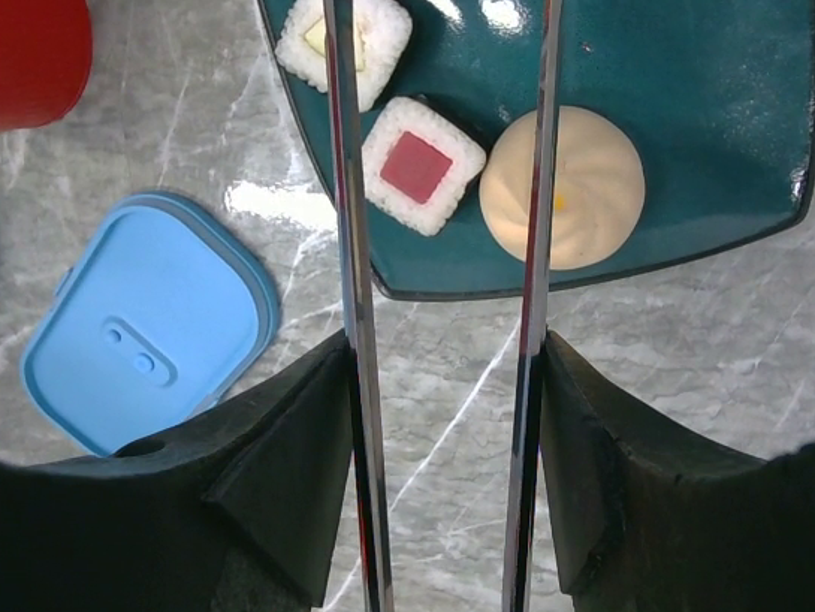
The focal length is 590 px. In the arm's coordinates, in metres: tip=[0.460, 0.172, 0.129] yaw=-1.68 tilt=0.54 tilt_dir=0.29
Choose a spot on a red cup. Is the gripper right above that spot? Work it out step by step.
Red cup: at (35, 47)
Spot straight below the gripper: (501, 245)
Offset right in the image: about -0.195 m
Offset up in the image: about 0.068 m
Image right, in the arm's axes = (cos(yaw), sin(yaw)) = (cos(-1.68), sin(-1.68)) = (-0.109, -0.994)
Image up, in the arm's axes = (-sin(yaw), cos(yaw)) = (0.994, -0.109)
Move = offset right * image right + offset up * image up = -0.195 * (-0.109, -0.994) + 0.068 * (0.994, -0.109) = (0.089, 0.186) m
Goal = tip + move = (0.460, 0.172) + (0.089, 0.186) = (0.549, 0.358) m
Length of the move = sqrt(0.089^2 + 0.186^2) = 0.206 m
Lined up (within 0.02 m)? 0.206 >= 0.02, so no
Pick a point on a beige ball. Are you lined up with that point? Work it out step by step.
Beige ball: at (600, 181)
Spot straight below the gripper: (501, 245)
Offset right in the image: about 0.033 m
Offset up in the image: about 0.026 m
Image right, in the arm's axes = (cos(yaw), sin(yaw)) = (cos(-1.68), sin(-1.68)) = (-0.109, -0.994)
Image up, in the arm's axes = (-sin(yaw), cos(yaw)) = (0.994, -0.109)
Move = offset right * image right + offset up * image up = 0.033 * (-0.109, -0.994) + 0.026 * (0.994, -0.109) = (0.022, -0.036) m
Goal = tip + move = (0.460, 0.172) + (0.022, -0.036) = (0.482, 0.136) m
Length of the move = sqrt(0.022^2 + (-0.036)^2) = 0.042 m
Lined up (within 0.02 m)? 0.042 >= 0.02, so no
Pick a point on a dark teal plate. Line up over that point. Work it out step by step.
Dark teal plate: at (693, 44)
Spot straight below the gripper: (501, 245)
Offset right in the image: about 0.061 m
Offset up in the image: about 0.069 m
Image right, in the arm's axes = (cos(yaw), sin(yaw)) = (cos(-1.68), sin(-1.68)) = (-0.109, -0.994)
Image up, in the arm's axes = (-sin(yaw), cos(yaw)) = (0.994, -0.109)
Move = offset right * image right + offset up * image up = 0.061 * (-0.109, -0.994) + 0.069 * (0.994, -0.109) = (0.062, -0.068) m
Goal = tip + move = (0.460, 0.172) + (0.062, -0.068) = (0.522, 0.104) m
Length of the move = sqrt(0.062^2 + (-0.068)^2) = 0.092 m
Already lined up (within 0.02 m)? 0.092 >= 0.02, so no
